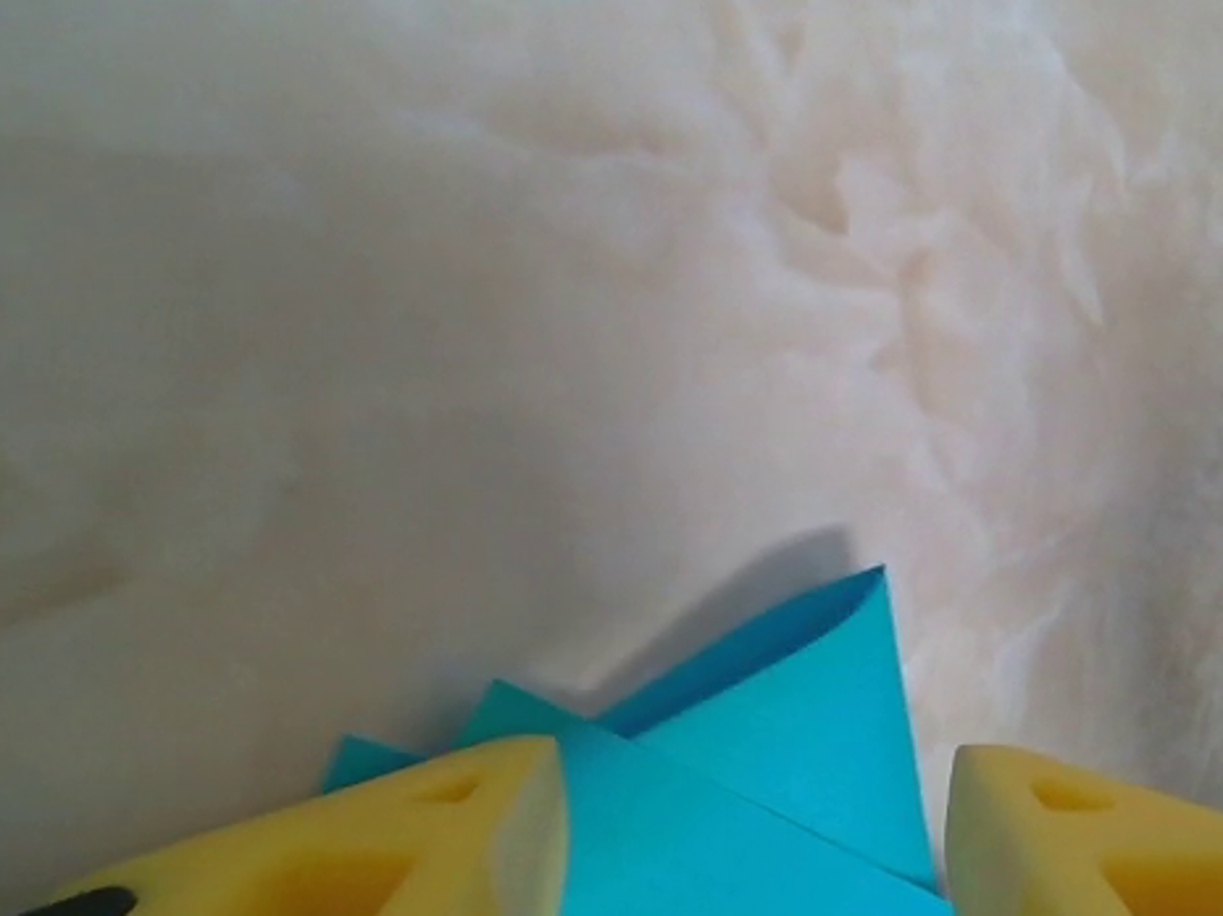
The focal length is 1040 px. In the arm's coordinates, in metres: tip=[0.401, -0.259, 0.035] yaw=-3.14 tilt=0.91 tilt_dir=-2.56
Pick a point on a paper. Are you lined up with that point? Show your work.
Paper: pixel (766, 827)
Going straight down, the gripper lands at: (642, 751)
Gap right in the image ≈ 0.018 m
Gap up in the image ≈ -0.013 m
Image right, in the arm's axes = (cos(yaw), sin(yaw)) = (cos(-3.14), sin(-3.14)) = (-1.000, -0.002)
Image up, in the arm's axes = (-sin(yaw), cos(yaw)) = (0.002, -1.000)
Move = gap right × image right + gap up × image up = 0.018 × (-1.000, -0.002) + (-0.013) × (0.002, -1.000) = (-0.018, 0.013) m
Goal = tip + move = (0.401, -0.259) + (-0.018, 0.013) = (0.383, -0.246) m
Distance to move = √((-0.018)² + 0.013²) = 0.022 m
Lined up (within 0.02 m)? 0.022 ≥ 0.02, so no
